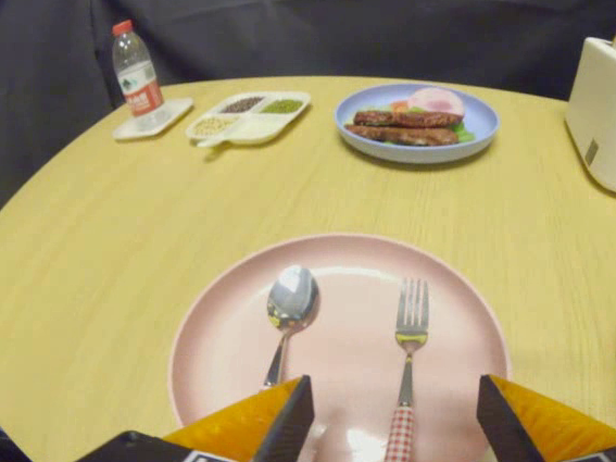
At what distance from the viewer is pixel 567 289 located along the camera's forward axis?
0.672 feet

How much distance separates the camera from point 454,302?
20.4 cm

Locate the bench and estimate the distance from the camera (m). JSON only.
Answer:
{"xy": [115, 213], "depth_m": 0.363}

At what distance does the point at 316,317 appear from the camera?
225mm

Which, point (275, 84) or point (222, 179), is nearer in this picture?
point (222, 179)

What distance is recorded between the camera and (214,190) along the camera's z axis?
14.25 inches

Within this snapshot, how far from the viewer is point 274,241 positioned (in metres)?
0.292

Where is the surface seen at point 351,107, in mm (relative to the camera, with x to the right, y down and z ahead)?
(48, -184, 427)

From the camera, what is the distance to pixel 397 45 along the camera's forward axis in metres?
0.590

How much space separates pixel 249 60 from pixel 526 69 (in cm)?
60.0

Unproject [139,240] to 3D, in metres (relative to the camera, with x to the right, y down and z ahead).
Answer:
(-0.171, 0.010, 0.320)

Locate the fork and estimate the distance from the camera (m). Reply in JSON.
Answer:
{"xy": [403, 399], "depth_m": 0.168}

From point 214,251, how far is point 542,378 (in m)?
0.270

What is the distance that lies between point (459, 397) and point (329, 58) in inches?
28.40

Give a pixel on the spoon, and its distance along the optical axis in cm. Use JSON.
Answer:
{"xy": [287, 317], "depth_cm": 21.7}

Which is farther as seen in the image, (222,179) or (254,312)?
(222,179)

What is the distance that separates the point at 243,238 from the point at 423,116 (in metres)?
0.237

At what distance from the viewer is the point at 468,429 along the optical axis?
0.143 meters

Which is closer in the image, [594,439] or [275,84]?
[594,439]

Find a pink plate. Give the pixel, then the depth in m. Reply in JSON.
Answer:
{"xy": [343, 442], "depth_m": 0.158}

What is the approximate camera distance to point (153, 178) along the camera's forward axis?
405mm
